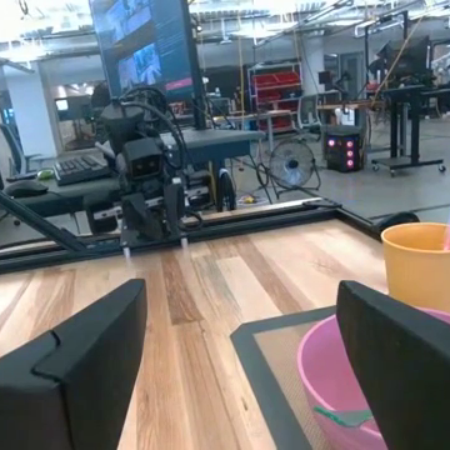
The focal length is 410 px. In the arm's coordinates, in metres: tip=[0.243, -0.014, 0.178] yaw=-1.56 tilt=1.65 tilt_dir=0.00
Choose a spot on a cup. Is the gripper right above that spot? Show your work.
Cup: at (429, 265)
Going straight down, the gripper lands: below the picture
Gap right in the picture ≈ 0.179 m
Gap up in the picture ≈ 0.239 m
Picture right, in the arm's axes = (cos(yaw), sin(yaw)) = (cos(-1.56), sin(-1.56)) = (0.011, -1.000)
Picture up, in the arm's axes = (-sin(yaw), cos(yaw)) = (1.000, 0.011)
Move = gap right × picture right + gap up × picture up = 0.179 × (0.011, -1.000) + 0.239 × (1.000, 0.011) = (0.241, -0.176) m
Target = tip + move = (0.243, -0.014) + (0.241, -0.176) = (0.484, -0.190) m
Length of the move = √(0.241² + (-0.176)²) = 0.298 m
Lined up (within 0.02 m)? 0.298 ≥ 0.02, so no
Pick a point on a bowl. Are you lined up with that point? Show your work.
Bowl: at (324, 360)
Going straight down, the gripper lands: below the picture
Gap right in the picture ≈ 0.066 m
Gap up in the picture ≈ 0.174 m
Picture right, in the arm's axes = (cos(yaw), sin(yaw)) = (cos(-1.56), sin(-1.56)) = (0.011, -1.000)
Picture up, in the arm's axes = (-sin(yaw), cos(yaw)) = (1.000, 0.011)
Move = gap right × picture right + gap up × picture up = 0.066 × (0.011, -1.000) + 0.174 × (1.000, 0.011) = (0.175, -0.064) m
Target = tip + move = (0.243, -0.014) + (0.175, -0.064) = (0.418, -0.078) m
Length of the move = √(0.175² + (-0.064)²) = 0.186 m
Lined up (within 0.02 m)? 0.186 ≥ 0.02, so no
